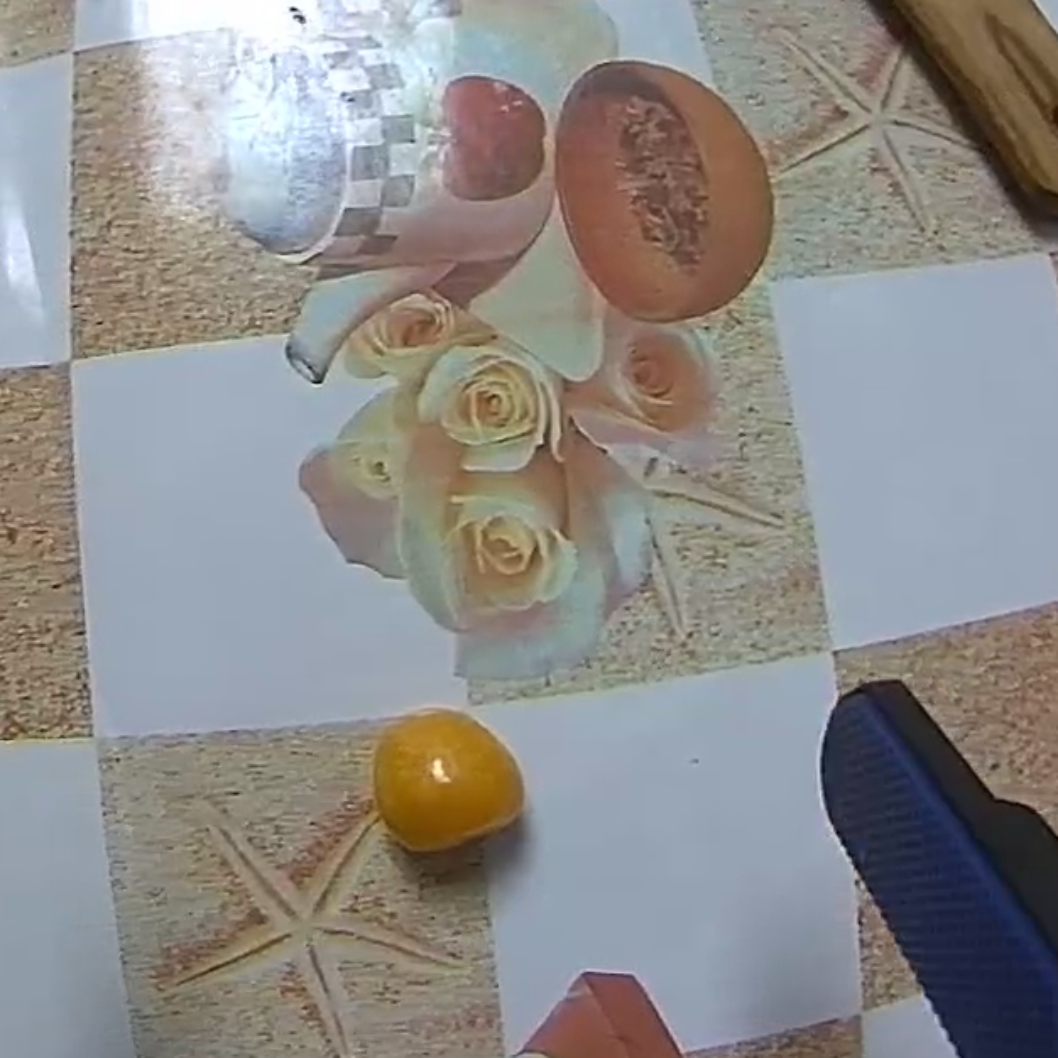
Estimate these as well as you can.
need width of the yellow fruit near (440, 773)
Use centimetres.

2.1 centimetres

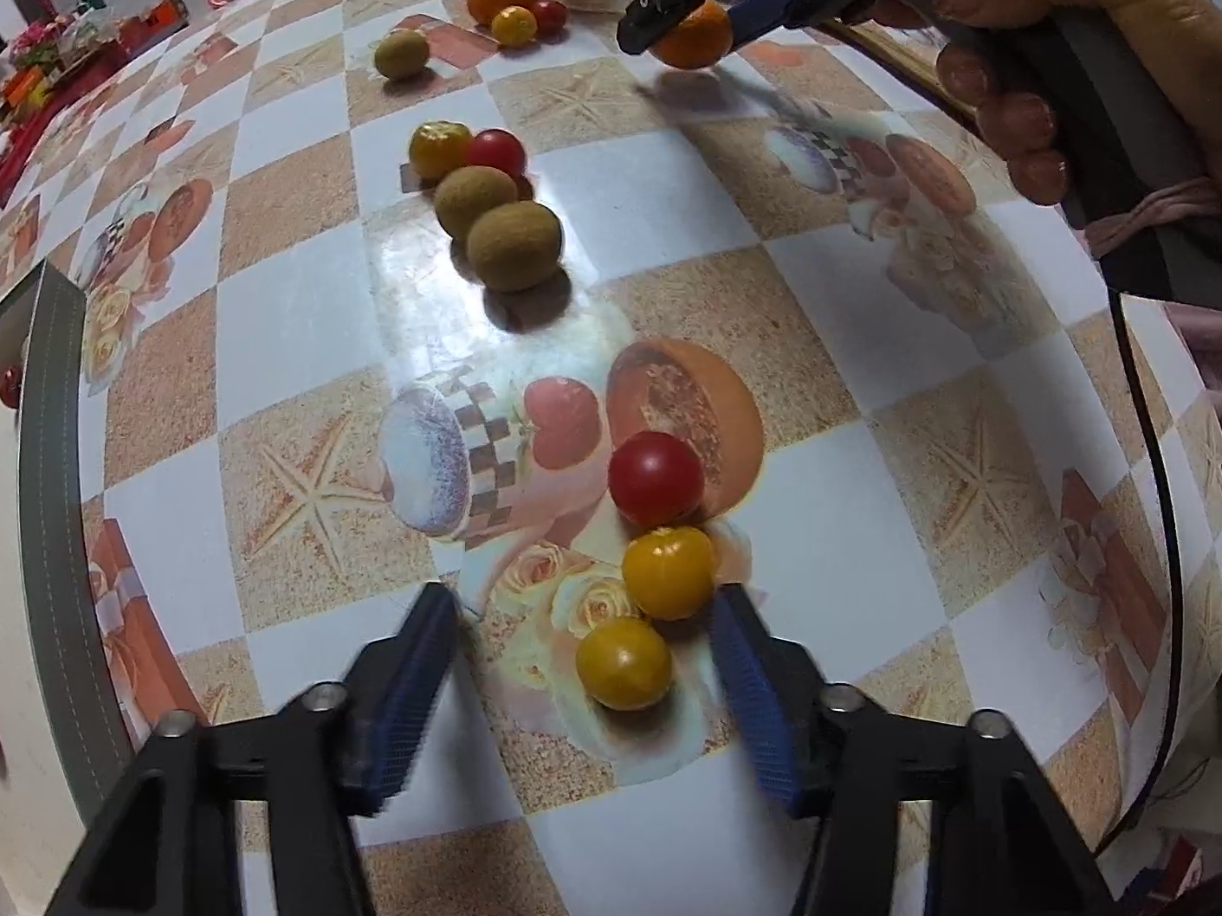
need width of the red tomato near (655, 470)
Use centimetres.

2.2 centimetres

